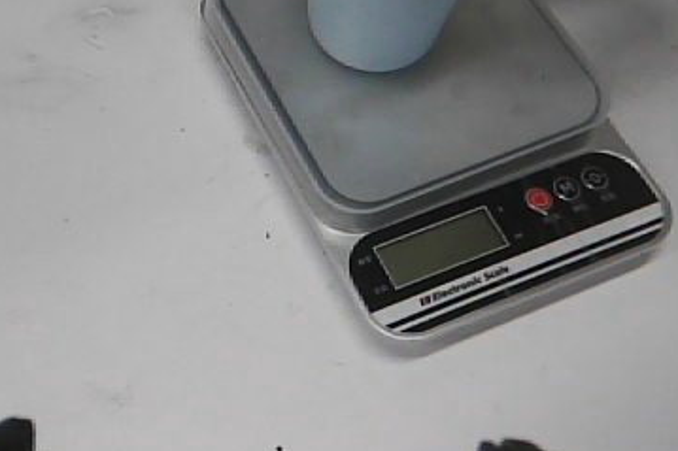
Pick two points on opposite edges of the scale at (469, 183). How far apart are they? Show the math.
True span ≈ 14.5 cm
Edge pixels: (292, 188), (569, 40)
Apparent span = √((569 − 292)² + (188 − 40)²) = 314 px
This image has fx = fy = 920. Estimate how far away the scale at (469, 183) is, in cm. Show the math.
Distance = focal length × true span ÷ apparent span = 920 × 14.5 ÷ 314 = 42.5 cm
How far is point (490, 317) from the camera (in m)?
0.39
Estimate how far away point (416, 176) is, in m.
0.38
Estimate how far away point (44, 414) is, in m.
0.36
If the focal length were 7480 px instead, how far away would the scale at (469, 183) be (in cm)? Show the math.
Distance = focal length × true span ÷ apparent span = 7480 × 14.5 ÷ 314 = 345.4 cm
